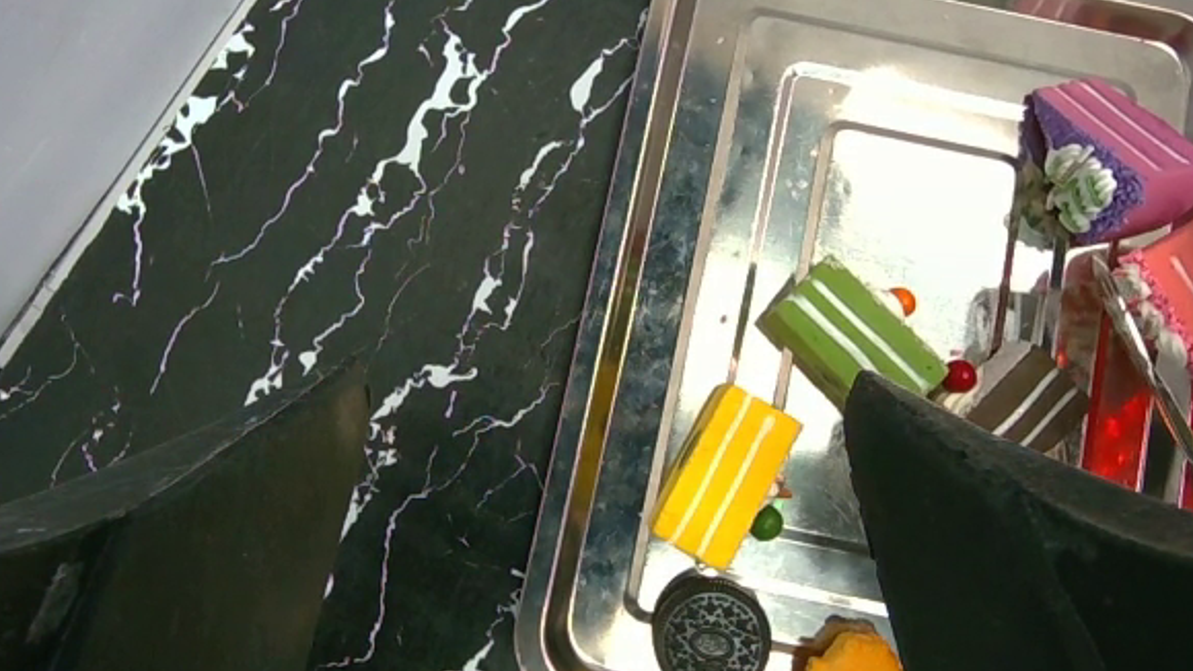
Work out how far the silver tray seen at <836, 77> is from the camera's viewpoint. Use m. 0.352 metres
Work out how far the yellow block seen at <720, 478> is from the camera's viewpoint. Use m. 0.300 metres
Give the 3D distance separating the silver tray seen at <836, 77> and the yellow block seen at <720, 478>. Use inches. 7.1 inches
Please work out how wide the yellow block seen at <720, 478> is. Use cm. 3.6 centimetres
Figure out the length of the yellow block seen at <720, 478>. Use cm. 6.3 centimetres
